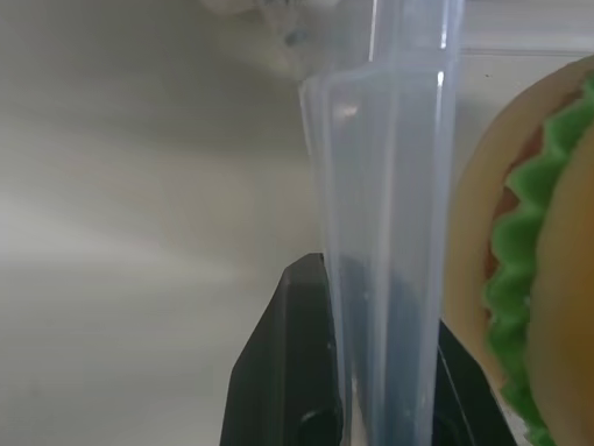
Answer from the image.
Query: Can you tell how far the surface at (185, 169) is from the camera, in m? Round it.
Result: Looks like 0.13 m.
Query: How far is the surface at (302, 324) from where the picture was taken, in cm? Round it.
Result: Approximately 7 cm.
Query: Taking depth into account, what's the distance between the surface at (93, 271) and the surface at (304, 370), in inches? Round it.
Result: 3 in or so.
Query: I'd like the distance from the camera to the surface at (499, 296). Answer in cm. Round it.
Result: About 9 cm from the camera.
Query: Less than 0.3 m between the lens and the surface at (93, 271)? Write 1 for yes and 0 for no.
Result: 1
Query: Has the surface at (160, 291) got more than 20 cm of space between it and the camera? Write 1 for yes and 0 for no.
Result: 0
